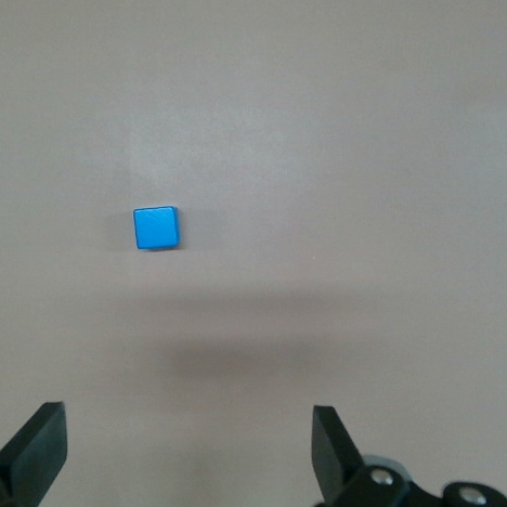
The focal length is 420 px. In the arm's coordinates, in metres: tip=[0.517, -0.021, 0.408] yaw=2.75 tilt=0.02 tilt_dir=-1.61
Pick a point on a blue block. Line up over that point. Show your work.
Blue block: at (156, 224)
Going straight down, the gripper lands at: (212, 276)
Error right in the image ≈ -0.067 m
Error up in the image ≈ 0.072 m
Image right, in the arm's axes = (cos(yaw), sin(yaw)) = (cos(2.75), sin(2.75)) = (-0.924, 0.382)
Image up, in the arm's axes = (-sin(yaw), cos(yaw)) = (-0.382, -0.924)
Move = error right × image right + error up × image up = -0.067 × (-0.924, 0.382) + 0.072 × (-0.382, -0.924) = (0.034, -0.092) m
Goal = tip + move = (0.517, -0.021) + (0.034, -0.092) = (0.551, -0.113) m
Length of the move = √(0.034² + (-0.092)²) = 0.098 m
Already lined up (within 0.02 m)? 0.098 ≥ 0.02, so no
